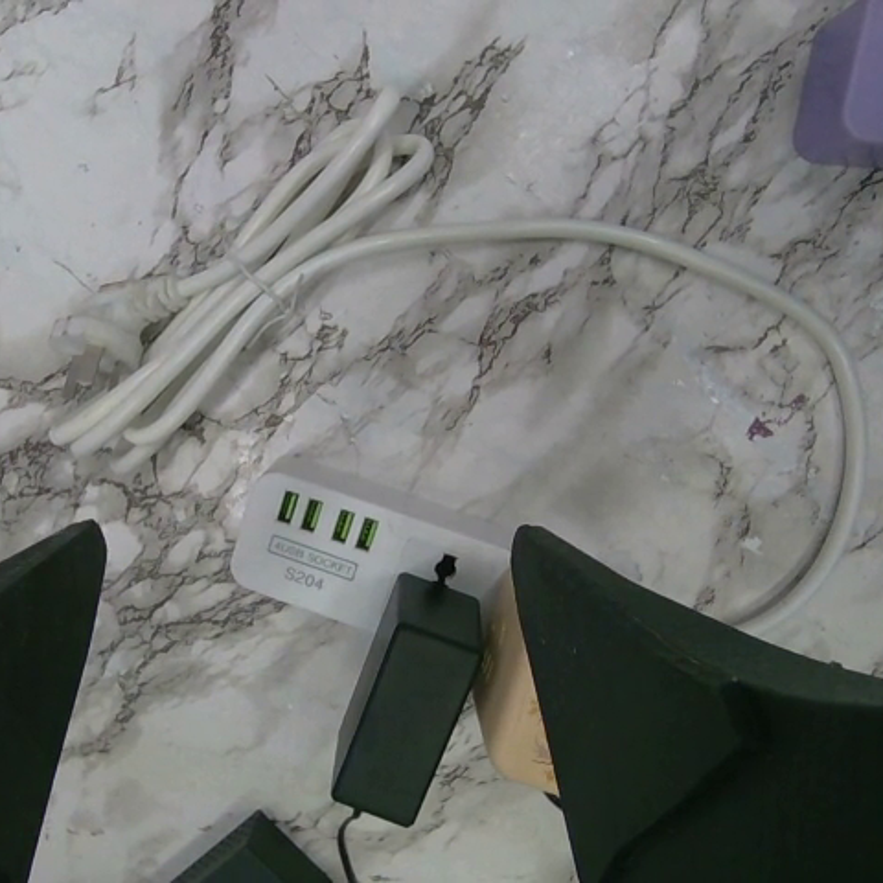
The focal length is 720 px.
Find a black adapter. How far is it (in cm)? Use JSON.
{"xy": [420, 666], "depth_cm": 22.9}
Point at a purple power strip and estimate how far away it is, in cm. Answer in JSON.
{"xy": [861, 91], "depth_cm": 22.7}
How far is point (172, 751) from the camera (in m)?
0.329
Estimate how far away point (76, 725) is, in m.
0.333
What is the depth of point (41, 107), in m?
0.287
